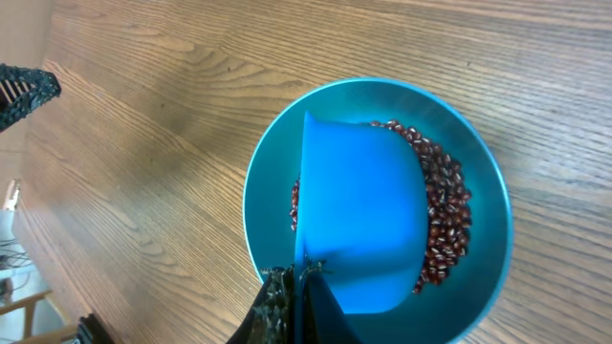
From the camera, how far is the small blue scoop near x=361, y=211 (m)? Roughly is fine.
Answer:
0.10 metres
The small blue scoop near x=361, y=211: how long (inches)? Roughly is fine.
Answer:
3 inches
